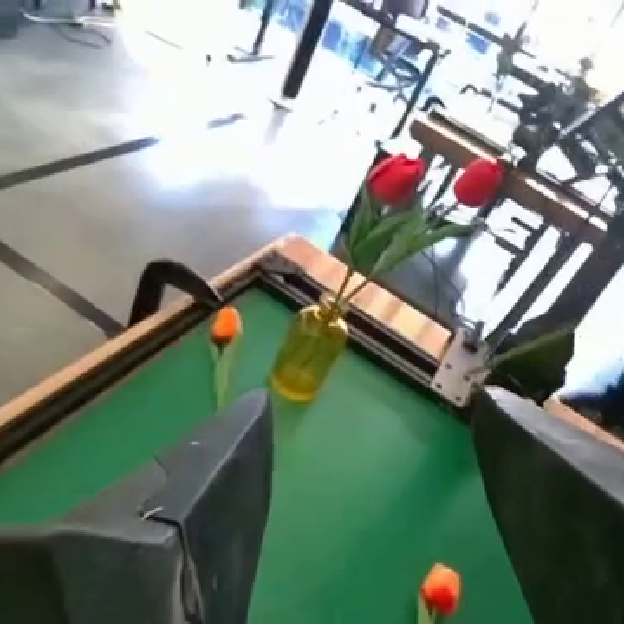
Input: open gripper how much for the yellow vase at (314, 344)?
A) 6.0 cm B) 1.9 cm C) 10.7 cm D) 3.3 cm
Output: A
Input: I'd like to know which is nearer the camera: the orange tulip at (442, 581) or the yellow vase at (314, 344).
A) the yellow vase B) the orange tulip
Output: B
